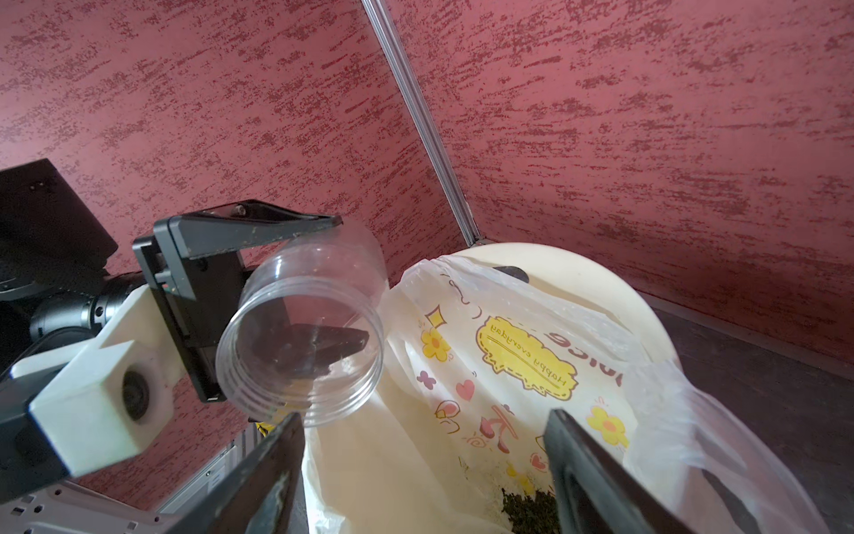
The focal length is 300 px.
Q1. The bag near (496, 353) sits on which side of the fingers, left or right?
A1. right

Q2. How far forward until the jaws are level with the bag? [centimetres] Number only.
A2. 19.3

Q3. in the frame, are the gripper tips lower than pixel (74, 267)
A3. yes

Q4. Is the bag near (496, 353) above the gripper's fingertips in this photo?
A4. yes

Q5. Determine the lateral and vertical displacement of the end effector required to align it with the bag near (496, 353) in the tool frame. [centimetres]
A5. right by 8.1 and down by 14.5

